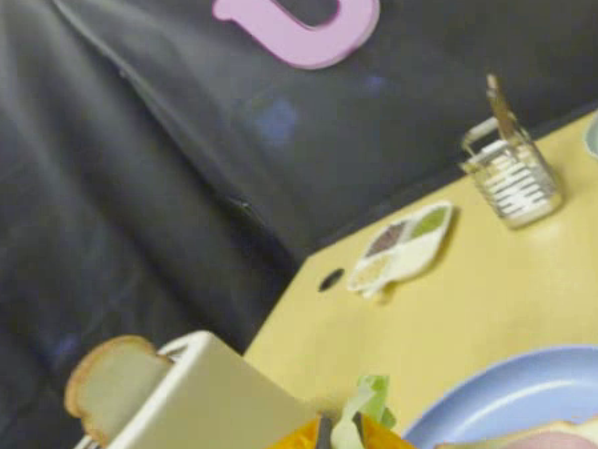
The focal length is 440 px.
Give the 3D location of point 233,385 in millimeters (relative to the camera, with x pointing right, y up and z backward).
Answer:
(-51, -135, -300)

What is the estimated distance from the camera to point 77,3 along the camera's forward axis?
958mm

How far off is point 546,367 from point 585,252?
160mm

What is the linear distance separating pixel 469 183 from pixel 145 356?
553mm

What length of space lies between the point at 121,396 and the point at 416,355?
0.266 metres

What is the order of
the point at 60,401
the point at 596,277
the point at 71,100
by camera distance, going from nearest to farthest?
the point at 596,277
the point at 60,401
the point at 71,100

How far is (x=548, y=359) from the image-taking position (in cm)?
23.0

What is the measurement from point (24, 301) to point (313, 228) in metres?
0.678

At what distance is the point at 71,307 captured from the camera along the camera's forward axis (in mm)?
785

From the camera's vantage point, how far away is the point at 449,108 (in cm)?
74.5

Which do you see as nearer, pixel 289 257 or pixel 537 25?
pixel 537 25

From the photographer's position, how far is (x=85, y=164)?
904 mm

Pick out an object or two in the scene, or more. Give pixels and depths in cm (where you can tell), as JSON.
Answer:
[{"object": "clear glass holder", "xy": [512, 172]}, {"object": "cream-white toaster", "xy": [177, 437], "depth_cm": 24.6}, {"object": "small white divided tray", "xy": [401, 247], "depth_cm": 58.5}]

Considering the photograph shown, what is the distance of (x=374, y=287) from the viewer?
1.745 feet

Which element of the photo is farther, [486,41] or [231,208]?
[231,208]

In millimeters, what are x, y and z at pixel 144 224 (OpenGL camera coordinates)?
(-344, 4, -931)

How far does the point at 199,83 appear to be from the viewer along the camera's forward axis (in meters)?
0.958

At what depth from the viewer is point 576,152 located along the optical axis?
0.483 m
